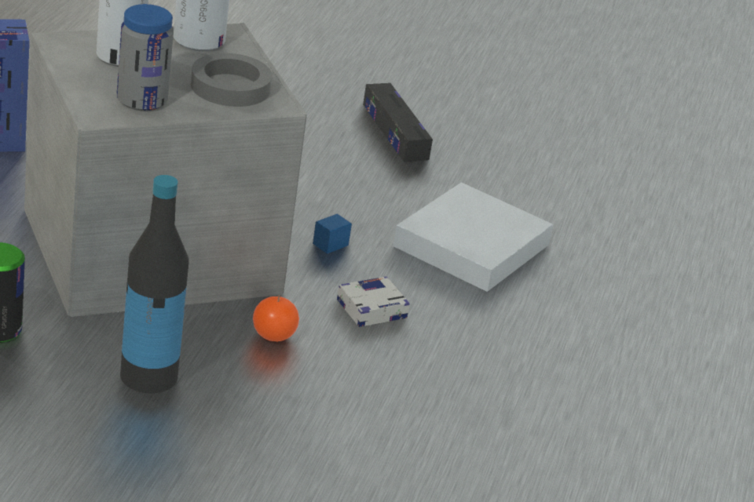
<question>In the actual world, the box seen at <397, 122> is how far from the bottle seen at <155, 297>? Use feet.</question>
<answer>~2.7ft.</answer>
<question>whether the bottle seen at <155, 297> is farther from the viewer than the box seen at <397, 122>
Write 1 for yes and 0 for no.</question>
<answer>0</answer>
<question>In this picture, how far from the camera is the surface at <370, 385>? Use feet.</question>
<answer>~8.2ft.</answer>
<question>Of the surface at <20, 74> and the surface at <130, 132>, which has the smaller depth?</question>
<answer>The surface at <130, 132>.</answer>
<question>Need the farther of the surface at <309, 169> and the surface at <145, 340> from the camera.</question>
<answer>The surface at <309, 169>.</answer>
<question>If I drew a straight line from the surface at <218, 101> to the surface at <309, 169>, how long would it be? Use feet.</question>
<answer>~1.6ft.</answer>
